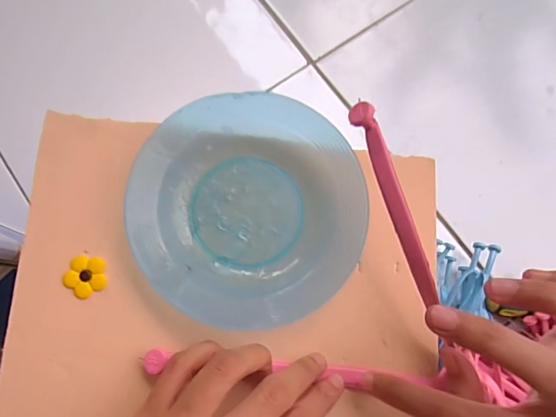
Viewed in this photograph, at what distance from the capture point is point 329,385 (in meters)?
0.214

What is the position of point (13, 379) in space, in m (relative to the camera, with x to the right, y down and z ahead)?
(-0.145, 0.094, 0.213)

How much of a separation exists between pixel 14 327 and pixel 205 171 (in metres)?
0.140

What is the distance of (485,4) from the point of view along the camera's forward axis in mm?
581

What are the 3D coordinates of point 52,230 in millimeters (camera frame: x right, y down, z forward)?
(-131, 13, 227)

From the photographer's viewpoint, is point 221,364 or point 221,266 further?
point 221,266

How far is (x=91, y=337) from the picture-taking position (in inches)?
8.74

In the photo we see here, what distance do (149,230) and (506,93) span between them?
52.1cm

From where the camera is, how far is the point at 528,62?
1.836 feet

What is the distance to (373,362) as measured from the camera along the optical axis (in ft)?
0.756

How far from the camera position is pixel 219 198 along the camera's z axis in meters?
0.243

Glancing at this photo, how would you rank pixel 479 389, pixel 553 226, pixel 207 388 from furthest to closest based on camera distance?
1. pixel 553 226
2. pixel 479 389
3. pixel 207 388

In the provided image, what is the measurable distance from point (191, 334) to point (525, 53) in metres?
0.576

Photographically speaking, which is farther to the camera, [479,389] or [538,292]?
[479,389]

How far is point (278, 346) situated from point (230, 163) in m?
0.111

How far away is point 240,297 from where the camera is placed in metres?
0.220

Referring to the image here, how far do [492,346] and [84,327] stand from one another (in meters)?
0.200

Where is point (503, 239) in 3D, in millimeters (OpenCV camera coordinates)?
(275, 38, 521)

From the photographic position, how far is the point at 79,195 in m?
0.237

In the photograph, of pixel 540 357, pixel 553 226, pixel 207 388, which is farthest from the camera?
pixel 553 226

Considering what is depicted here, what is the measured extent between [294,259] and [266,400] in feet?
0.261

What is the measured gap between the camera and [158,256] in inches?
8.54

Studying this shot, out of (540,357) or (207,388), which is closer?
(540,357)
